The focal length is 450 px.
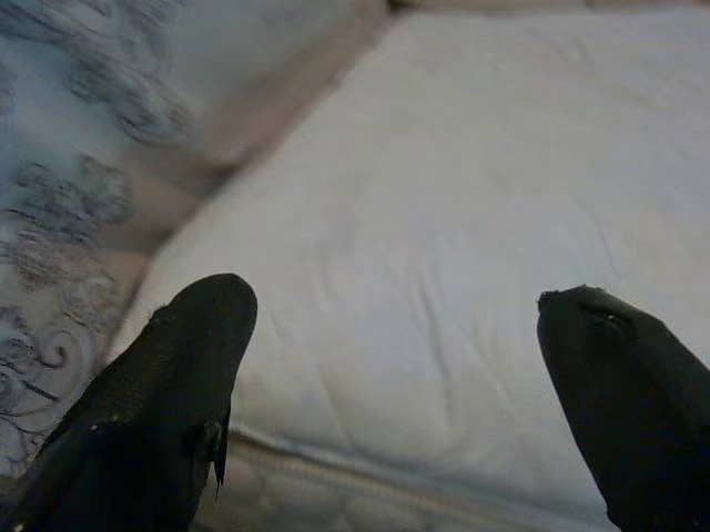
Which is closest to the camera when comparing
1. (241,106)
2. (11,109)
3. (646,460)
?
(646,460)

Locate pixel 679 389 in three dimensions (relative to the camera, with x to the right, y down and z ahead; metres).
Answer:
(0.045, 0.017, 0.065)

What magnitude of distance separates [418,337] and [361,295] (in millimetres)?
62

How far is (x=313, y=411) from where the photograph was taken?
1.117 ft

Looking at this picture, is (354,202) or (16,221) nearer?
(16,221)

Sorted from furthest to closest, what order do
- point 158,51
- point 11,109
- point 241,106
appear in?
point 241,106
point 158,51
point 11,109

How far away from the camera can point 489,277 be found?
393 mm

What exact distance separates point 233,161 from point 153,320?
1.695ft

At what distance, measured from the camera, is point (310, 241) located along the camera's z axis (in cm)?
43.9

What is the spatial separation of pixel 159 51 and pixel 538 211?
0.418m

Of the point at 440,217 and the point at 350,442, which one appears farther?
the point at 440,217

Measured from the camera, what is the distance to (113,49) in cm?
40.2

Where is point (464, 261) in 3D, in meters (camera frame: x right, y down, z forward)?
(0.093, -0.006, 0.409)

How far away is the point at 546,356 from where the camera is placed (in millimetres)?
98

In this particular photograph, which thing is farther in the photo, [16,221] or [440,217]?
[440,217]

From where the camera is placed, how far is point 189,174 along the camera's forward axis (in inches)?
19.62

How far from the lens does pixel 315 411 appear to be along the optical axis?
34.0cm

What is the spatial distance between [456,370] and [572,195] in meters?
0.262

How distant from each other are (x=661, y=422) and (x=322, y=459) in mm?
315

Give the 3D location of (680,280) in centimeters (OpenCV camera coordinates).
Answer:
(27.3, 1.1, 38.7)

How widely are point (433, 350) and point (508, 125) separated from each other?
0.399 meters

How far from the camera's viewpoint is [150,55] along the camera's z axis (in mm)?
444

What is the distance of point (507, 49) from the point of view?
34.45 inches
